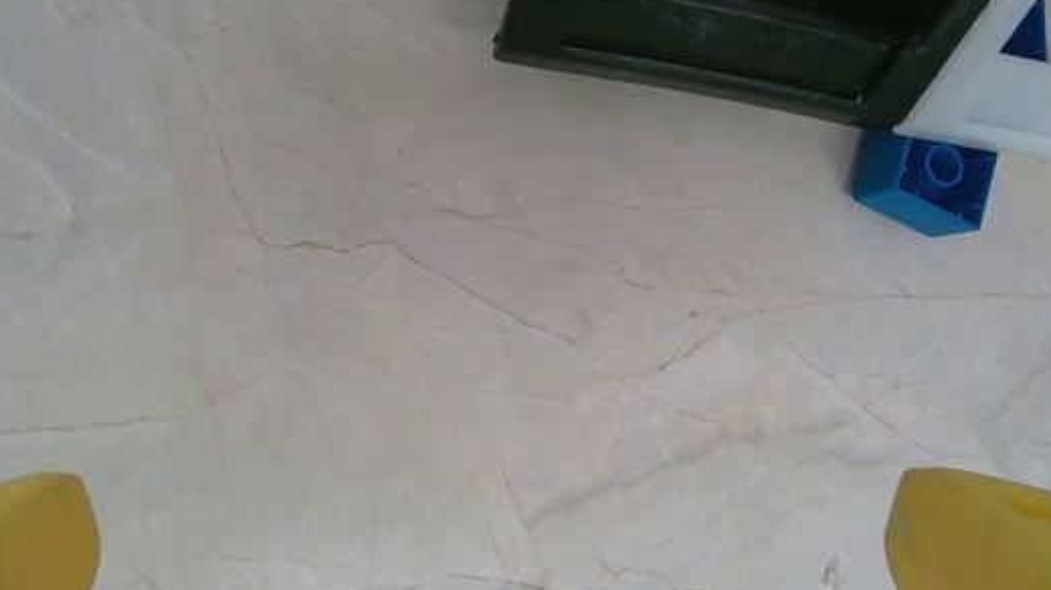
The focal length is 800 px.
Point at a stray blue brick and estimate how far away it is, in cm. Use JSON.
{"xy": [924, 182], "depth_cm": 23.6}
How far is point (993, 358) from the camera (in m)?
0.257
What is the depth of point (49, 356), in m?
0.197
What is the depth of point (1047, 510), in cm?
7.8
